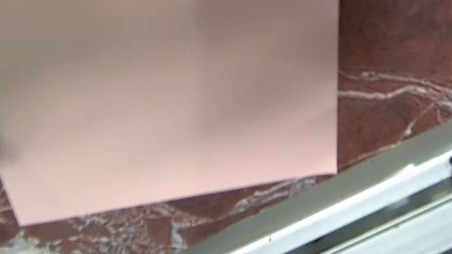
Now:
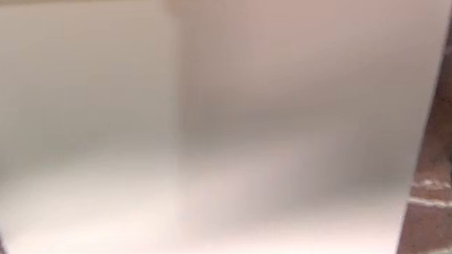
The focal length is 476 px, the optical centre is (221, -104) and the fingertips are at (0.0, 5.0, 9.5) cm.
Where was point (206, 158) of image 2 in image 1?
[167, 61]
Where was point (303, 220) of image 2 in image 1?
[258, 119]
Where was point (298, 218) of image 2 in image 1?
[254, 118]
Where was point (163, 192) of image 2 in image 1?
[135, 100]
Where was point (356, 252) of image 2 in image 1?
[310, 145]
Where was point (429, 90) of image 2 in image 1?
out of view
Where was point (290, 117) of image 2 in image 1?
[229, 4]
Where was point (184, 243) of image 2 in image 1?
[161, 151]
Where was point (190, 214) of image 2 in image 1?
[161, 119]
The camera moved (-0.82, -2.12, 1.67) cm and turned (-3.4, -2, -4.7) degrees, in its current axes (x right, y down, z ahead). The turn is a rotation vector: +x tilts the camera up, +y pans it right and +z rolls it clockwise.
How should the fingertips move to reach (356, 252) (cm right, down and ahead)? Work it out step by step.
Same point in image 1: (310, 145)
Lens distortion: small
Corrected for the turn = (310, 145) rotated by (3.4, 2, 4.7) degrees = (305, 118)
Parallax in y = 118 - 252 = -134 px
Pixels from centre = 118 - (-104) = 222 px
Depth = (focal length * move down - pixels from centre * move ahead) / parallax = (476 * (-2.12) - 222 * 1.67) / (-134) = (-1009.12 - 370.74) / (-134) = -1379.86 / (-134) = 10.3 cm
Right of the camera: about 2.9 cm
Down from the camera: about 7.2 cm
From the fingertips = (right, down, depth) - fingertips = (2.9, 7.2, 10.3) - (0.0, 5.0, 9.5) = (2.9, 2.2, 0.8) cm
Would the fingertips close on that exact spot? no
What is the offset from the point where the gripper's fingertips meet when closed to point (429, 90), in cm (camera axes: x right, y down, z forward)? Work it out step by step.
Same point in image 1: out of view, so can't triangulate
Depth: about 7.7 cm
Right of the camera: about 3.4 cm
Down from the camera: about 2.9 cm
From the fingertips = (right, down, depth) - fingertips = (3.4, 2.9, 7.7) - (0.0, 5.0, 9.5) = (3.4, -2.1, -1.8) cm
Would the fingertips close on that exact spot? no
